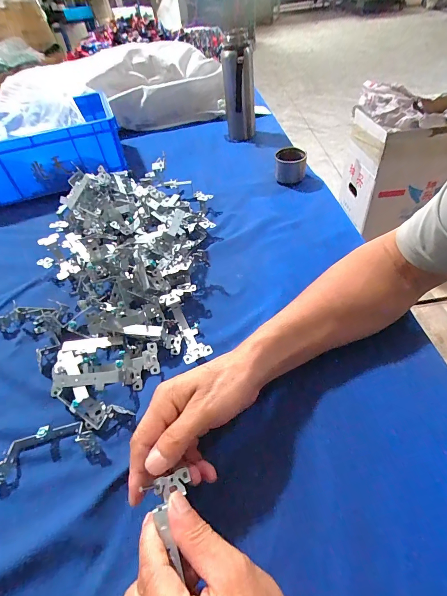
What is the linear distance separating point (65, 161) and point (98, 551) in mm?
671

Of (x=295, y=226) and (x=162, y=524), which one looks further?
(x=295, y=226)

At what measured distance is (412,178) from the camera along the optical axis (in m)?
0.994

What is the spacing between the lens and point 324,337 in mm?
328

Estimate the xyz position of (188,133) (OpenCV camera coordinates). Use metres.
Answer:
(-0.103, -0.490, 0.904)

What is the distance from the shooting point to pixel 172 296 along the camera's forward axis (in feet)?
1.316

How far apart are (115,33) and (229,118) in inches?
34.13

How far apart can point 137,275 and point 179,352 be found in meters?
0.116

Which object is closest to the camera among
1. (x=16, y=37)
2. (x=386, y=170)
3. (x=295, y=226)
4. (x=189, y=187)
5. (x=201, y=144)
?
(x=295, y=226)

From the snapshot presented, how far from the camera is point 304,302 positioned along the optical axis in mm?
336

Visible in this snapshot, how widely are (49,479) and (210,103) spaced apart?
994 mm

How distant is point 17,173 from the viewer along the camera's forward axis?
0.629 metres

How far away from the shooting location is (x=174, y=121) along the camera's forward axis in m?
0.903

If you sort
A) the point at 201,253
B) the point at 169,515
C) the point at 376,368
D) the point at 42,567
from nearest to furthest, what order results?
the point at 169,515, the point at 42,567, the point at 376,368, the point at 201,253

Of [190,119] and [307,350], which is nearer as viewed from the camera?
[307,350]

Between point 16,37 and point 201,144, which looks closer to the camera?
point 201,144

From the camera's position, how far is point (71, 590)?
0.244m

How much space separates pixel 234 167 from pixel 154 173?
242 mm

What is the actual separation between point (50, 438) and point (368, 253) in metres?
0.405

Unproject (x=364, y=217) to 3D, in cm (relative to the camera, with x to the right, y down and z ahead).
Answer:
(50.4, -28.9, 108.7)

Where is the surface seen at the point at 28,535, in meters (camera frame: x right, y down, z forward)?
(-0.169, 0.206, 0.264)

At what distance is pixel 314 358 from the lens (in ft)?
1.122

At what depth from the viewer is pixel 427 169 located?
976 mm
